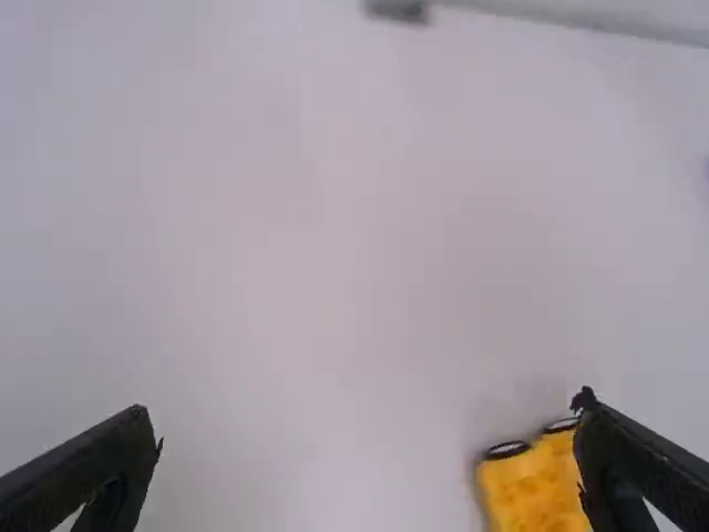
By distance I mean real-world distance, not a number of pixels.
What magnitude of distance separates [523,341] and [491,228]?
0.088 m

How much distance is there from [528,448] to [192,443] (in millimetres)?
186

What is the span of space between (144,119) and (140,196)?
5.5 centimetres

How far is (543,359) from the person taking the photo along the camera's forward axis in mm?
306

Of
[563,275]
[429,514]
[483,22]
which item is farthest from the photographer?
[483,22]

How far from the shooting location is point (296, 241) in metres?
0.272

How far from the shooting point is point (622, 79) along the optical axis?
0.493 meters

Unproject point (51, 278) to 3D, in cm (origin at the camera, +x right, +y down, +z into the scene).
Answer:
(-15.7, 0.4, 21.6)

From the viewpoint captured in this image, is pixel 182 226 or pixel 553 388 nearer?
pixel 182 226

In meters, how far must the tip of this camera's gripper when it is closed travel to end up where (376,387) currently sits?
0.164

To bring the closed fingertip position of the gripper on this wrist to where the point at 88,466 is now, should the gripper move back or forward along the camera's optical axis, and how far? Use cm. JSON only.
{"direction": "back", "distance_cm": 2.2}

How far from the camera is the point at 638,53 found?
0.530m

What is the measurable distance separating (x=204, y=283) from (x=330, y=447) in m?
0.114

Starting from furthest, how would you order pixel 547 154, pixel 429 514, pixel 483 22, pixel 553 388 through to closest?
pixel 483 22, pixel 547 154, pixel 553 388, pixel 429 514

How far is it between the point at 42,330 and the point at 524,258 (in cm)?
30.9

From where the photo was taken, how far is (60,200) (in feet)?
0.758

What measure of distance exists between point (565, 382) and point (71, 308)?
0.309 meters

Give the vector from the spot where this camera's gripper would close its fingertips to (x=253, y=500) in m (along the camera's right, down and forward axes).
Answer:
(-0.055, 0.079, 0.117)

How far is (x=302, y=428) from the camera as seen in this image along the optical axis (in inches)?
9.15

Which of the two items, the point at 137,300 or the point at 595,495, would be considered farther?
the point at 137,300

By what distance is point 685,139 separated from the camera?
1.612ft

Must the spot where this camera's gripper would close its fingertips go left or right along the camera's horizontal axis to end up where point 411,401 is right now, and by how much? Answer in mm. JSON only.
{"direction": "right", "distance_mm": 28}

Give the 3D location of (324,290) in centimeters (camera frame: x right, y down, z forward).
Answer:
(-2.5, 1.3, 26.6)

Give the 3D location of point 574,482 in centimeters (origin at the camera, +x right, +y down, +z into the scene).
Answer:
(12.1, 12.2, 24.6)

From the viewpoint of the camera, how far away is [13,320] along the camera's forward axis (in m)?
0.204

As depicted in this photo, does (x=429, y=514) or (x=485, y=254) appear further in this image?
(x=485, y=254)

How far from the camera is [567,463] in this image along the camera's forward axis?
248 mm
